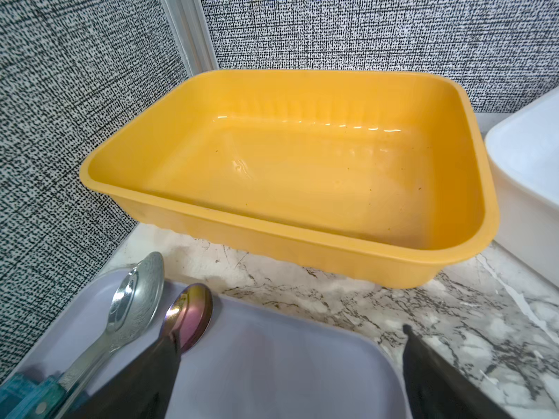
Q: what depth is point [455, 53] at
A: 34.9 centimetres
Q: I need the actual distance from point [455, 53] to point [221, 66], not the on-screen one.
A: 38.7 centimetres
Q: camera to point [422, 197] distance pls
A: 23.5 centimetres
